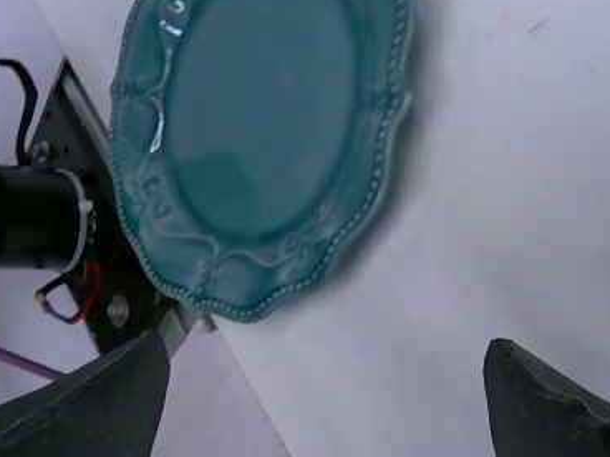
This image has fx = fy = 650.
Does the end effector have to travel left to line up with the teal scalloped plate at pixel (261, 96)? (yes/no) yes
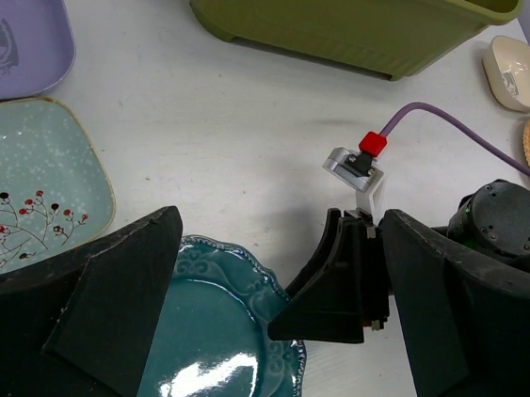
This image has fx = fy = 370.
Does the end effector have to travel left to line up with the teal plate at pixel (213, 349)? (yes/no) yes
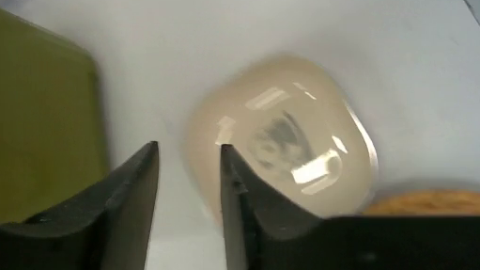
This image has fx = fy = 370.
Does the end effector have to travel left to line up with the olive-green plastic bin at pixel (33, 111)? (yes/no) yes
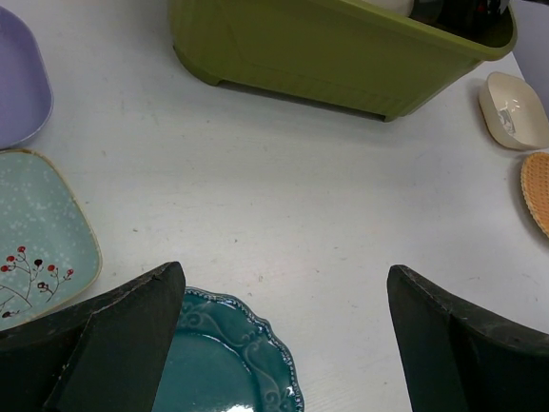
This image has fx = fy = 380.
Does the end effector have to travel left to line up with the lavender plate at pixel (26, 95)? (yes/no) yes
